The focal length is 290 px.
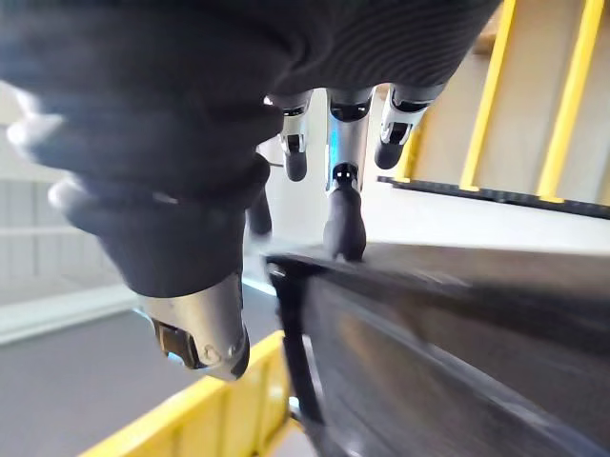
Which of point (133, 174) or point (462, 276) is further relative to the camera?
point (462, 276)

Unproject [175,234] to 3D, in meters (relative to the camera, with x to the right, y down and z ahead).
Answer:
(-0.028, -0.001, 0.066)

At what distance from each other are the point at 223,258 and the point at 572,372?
106 millimetres

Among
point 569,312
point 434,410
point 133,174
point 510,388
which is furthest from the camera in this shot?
point 434,410

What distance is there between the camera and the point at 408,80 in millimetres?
82

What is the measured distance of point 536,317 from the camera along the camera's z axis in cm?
9.0

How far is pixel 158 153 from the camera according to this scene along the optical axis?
4.9 centimetres

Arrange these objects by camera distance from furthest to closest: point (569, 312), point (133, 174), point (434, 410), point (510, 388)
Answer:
point (434, 410) → point (510, 388) → point (569, 312) → point (133, 174)

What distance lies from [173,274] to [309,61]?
0.061 metres

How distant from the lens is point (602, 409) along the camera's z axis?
0.084 metres

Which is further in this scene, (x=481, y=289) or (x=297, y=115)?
(x=297, y=115)

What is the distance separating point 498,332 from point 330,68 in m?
0.097

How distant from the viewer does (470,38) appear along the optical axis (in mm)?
69

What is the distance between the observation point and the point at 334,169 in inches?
6.07

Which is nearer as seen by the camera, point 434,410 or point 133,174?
point 133,174

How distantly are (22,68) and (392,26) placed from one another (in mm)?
66

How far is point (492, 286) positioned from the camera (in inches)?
3.87

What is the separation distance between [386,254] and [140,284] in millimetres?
101

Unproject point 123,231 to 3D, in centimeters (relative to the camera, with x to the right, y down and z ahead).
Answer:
(-3.6, -0.1, 6.1)

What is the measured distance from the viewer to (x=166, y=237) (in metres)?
0.066

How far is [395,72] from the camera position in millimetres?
77

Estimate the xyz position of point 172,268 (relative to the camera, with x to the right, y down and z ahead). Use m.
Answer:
(-0.031, 0.007, 0.073)

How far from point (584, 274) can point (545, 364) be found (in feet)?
0.104
